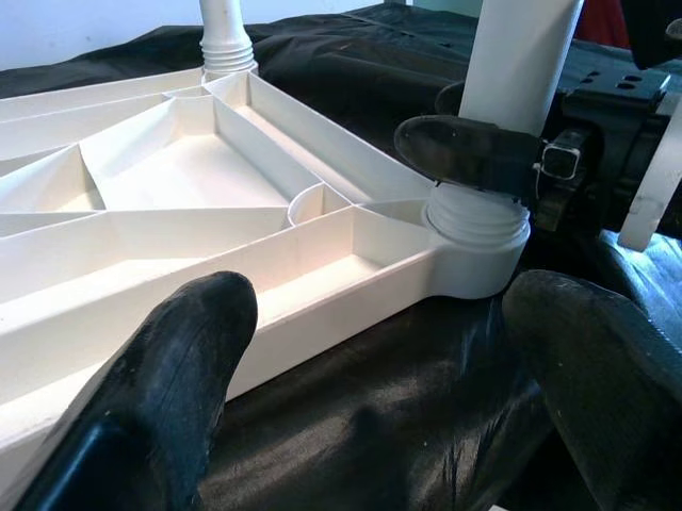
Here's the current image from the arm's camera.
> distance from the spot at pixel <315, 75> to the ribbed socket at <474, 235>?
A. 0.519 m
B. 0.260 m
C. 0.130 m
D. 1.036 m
B
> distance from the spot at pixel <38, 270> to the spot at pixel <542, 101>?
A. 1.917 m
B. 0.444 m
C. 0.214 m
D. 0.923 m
C
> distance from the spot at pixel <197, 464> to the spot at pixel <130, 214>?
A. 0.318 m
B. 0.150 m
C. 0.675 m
B
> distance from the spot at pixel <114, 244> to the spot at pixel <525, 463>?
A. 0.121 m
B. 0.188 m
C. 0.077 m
B
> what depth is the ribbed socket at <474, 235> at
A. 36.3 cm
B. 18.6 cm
B
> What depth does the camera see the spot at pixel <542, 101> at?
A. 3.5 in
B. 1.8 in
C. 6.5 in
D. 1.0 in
C
